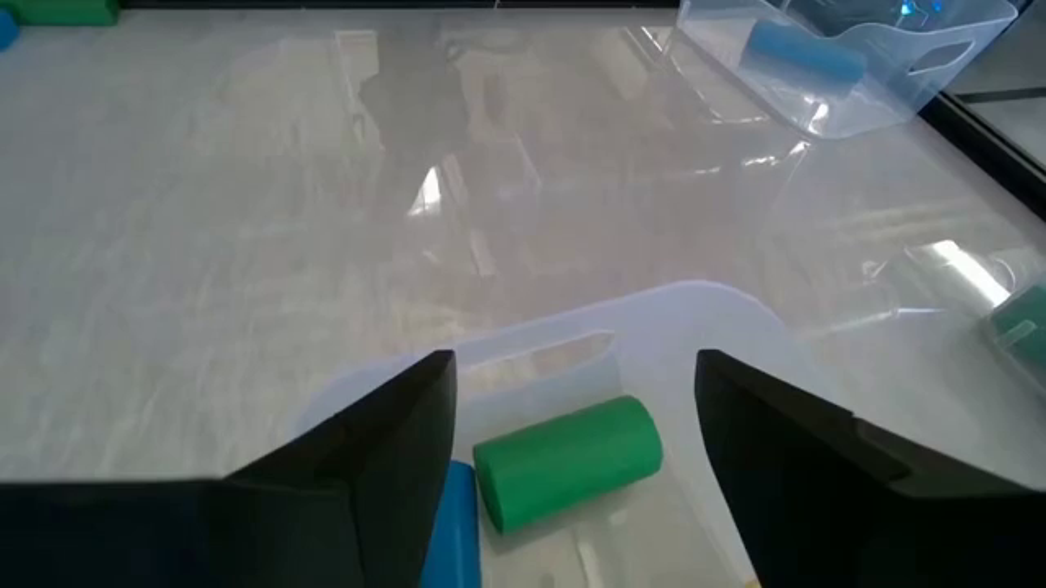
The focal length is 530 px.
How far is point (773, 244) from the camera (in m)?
0.303
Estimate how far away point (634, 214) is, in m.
0.301
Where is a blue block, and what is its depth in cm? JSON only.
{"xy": [451, 561], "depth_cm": 15.1}
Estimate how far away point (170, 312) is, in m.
0.225
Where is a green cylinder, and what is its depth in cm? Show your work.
Position in the image: (553, 464)
Edges: (480, 492), (656, 430)
Span in the image = √((656 - 480)² + (492 - 430)²) = 187 px
Actual span ≈ 6.3 cm
Depth = focal length · actual span / span in the image = 530 · 6.3 / 187 = 17.9 cm
